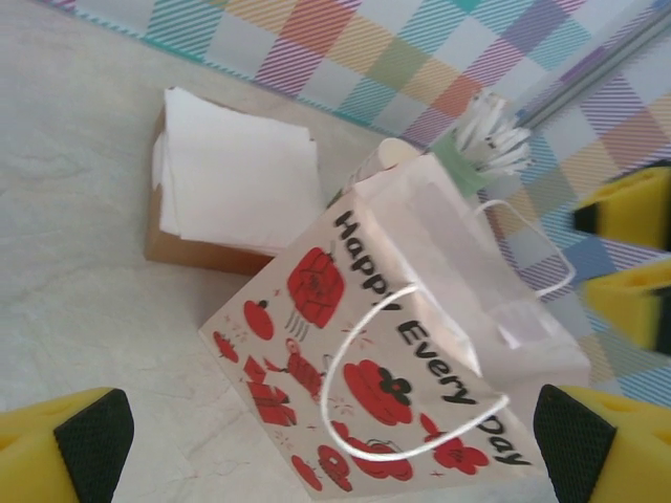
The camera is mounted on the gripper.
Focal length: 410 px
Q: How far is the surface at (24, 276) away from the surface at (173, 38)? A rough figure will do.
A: ~42 centimetres
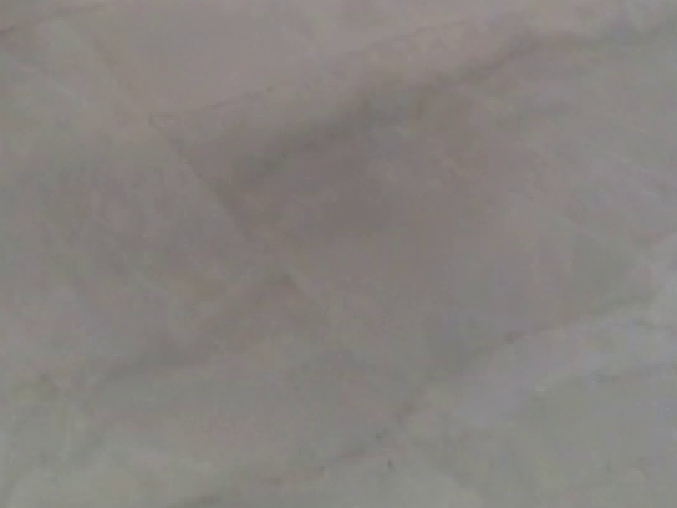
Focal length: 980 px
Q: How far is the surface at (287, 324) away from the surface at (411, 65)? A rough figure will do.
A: ~7 centimetres
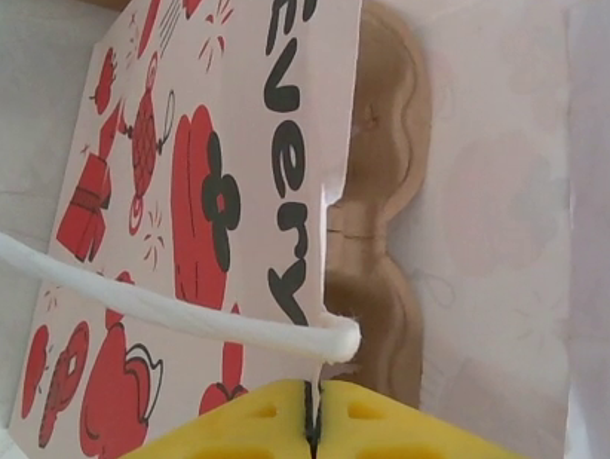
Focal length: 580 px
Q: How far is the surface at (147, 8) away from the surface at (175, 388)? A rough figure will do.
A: ~15 centimetres
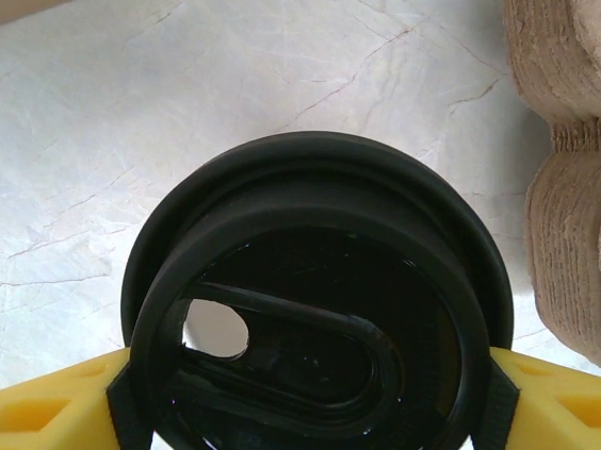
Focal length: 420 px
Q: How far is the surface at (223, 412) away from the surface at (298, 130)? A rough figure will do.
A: ~16 centimetres
